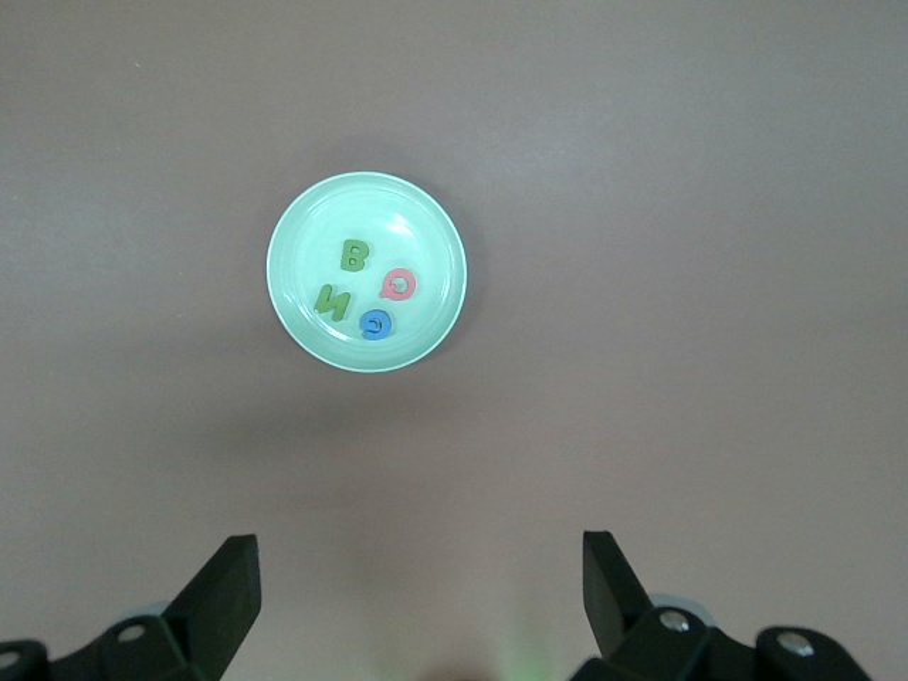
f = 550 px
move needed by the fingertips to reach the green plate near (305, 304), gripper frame Left: 141 mm; up: 52 mm; forward: 412 mm.
